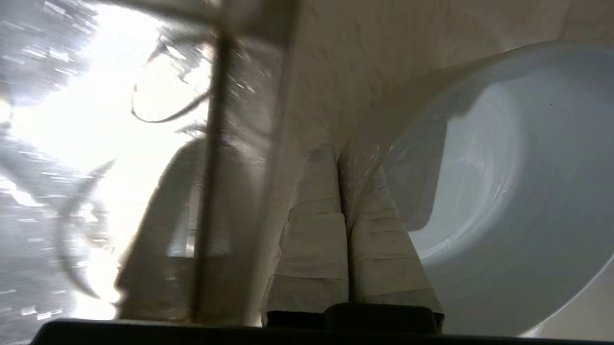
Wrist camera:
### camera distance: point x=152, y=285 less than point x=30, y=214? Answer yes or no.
No.

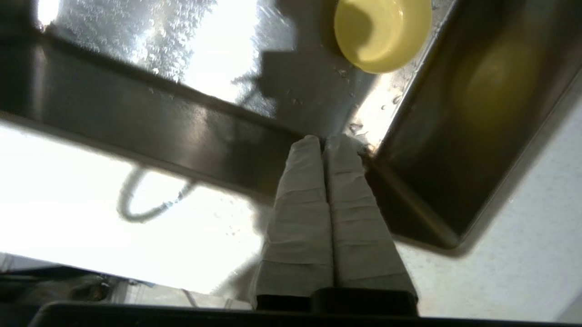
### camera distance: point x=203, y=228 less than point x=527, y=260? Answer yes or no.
Yes.

